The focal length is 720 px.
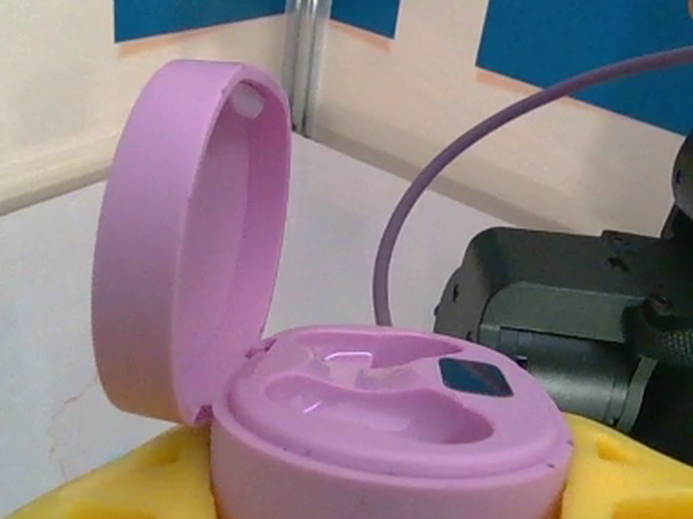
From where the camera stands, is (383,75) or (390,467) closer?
(390,467)

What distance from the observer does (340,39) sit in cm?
88.2

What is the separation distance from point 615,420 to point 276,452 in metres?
0.19

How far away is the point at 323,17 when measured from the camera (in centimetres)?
87.7

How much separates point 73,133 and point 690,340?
628 mm

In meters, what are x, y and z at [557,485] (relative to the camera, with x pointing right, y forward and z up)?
(0.020, 0.068, -0.021)

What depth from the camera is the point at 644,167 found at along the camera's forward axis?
0.71 meters

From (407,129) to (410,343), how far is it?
0.80 meters

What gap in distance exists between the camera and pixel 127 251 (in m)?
0.07

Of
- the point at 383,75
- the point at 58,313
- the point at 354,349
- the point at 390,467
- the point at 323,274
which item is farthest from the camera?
the point at 383,75

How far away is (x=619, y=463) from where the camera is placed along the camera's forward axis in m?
0.07

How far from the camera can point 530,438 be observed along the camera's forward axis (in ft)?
0.23

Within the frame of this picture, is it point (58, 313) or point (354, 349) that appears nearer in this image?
point (354, 349)

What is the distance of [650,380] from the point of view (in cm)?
24.0

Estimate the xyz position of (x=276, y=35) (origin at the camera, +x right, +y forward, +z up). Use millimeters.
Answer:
(-87, 877, 281)

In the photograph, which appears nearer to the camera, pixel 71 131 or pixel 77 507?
pixel 77 507

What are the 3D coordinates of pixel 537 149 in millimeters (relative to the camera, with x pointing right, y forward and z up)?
(213, 777, 122)

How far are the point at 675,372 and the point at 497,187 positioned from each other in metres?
0.61

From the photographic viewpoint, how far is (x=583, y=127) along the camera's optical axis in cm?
73.5

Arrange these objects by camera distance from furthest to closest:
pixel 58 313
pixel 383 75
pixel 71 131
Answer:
pixel 383 75
pixel 71 131
pixel 58 313

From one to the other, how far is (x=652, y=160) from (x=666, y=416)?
53.3 cm

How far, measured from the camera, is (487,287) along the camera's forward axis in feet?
0.72

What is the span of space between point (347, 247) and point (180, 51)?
0.29 meters
